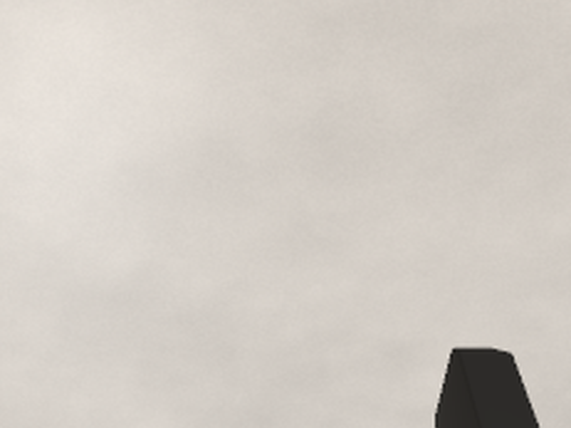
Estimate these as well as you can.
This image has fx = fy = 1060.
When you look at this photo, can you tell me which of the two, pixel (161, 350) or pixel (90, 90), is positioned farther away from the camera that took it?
Looks like pixel (161, 350).
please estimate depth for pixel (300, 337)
Its depth is about 0.28 m.
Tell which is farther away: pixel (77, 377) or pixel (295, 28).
I think pixel (77, 377).
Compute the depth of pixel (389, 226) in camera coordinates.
Its depth is about 0.26 m.
